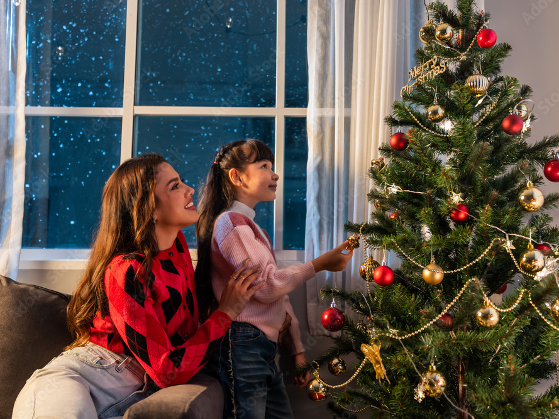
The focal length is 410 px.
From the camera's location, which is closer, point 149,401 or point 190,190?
point 149,401

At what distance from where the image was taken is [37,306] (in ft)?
4.95

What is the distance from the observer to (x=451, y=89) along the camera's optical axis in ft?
3.94

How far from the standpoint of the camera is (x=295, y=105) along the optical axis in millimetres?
2157

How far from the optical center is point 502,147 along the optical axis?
3.73 ft

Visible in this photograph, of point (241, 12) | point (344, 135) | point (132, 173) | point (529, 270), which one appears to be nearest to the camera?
point (529, 270)

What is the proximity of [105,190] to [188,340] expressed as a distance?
615mm

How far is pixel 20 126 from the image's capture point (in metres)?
1.98

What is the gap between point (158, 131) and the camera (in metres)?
2.21

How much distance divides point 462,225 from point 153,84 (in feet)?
5.76

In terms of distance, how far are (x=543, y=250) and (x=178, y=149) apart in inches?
68.6

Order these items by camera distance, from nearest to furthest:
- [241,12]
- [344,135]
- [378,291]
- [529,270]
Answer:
[529,270]
[378,291]
[344,135]
[241,12]

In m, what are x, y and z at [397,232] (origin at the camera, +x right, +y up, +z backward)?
(0.36, -0.07, -1.24)

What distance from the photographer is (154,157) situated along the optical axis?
4.89 feet

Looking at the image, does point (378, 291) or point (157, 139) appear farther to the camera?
point (157, 139)

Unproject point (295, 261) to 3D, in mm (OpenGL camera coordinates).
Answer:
(80, -254, -1991)

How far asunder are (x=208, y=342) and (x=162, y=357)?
15cm

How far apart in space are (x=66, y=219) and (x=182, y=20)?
4.06ft

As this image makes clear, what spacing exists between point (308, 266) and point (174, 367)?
1.87 feet

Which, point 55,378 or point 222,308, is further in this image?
point 222,308

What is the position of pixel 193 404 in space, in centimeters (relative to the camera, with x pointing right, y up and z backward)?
(-22, -49, -104)

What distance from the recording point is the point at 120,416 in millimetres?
1199

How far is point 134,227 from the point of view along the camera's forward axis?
1.38m
